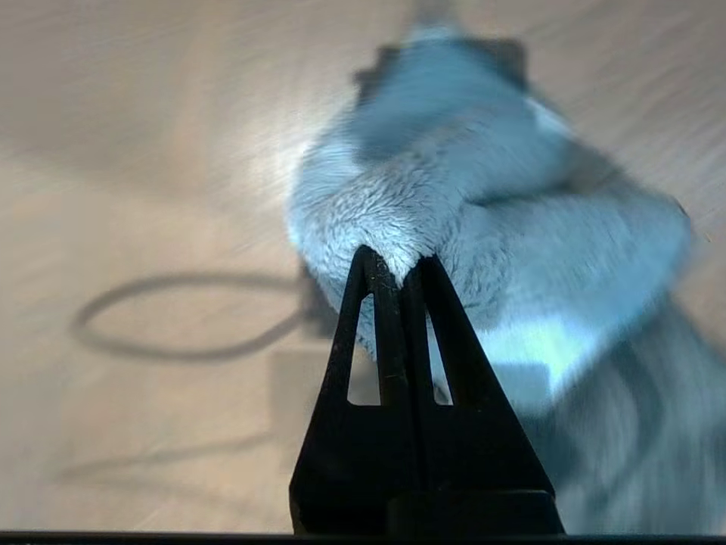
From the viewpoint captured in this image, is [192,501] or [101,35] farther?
[192,501]

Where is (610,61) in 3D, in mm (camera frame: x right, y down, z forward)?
(87, -74, 175)

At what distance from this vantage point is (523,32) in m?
0.175

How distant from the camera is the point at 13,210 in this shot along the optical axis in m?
0.207

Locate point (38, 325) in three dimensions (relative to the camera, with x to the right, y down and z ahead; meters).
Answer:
(-0.150, 0.024, 0.222)

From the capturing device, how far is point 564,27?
0.569 feet

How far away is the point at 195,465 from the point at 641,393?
205mm

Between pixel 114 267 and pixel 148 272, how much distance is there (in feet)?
0.051

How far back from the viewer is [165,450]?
23.5 cm

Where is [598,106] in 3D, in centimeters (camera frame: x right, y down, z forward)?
(8.5, -6.0, 17.9)

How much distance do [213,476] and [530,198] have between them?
19.3cm

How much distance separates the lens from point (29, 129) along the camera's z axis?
19.7cm

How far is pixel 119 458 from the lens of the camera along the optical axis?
23.9cm

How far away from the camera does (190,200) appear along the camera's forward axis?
0.658 ft

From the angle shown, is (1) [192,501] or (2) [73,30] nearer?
(2) [73,30]

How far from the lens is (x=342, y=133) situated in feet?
0.615

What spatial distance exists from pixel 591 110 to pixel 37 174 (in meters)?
0.221

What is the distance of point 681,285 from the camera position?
0.631 ft

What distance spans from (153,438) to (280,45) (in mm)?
187

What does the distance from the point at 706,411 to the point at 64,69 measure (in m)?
0.294
